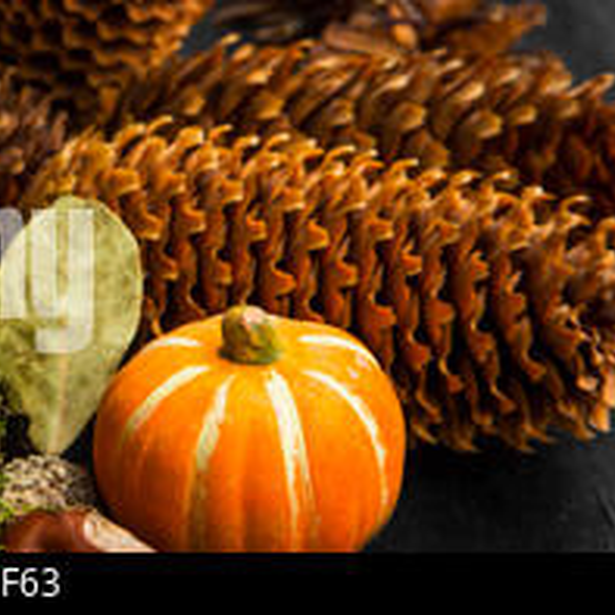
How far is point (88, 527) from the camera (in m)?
0.576
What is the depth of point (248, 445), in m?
0.586
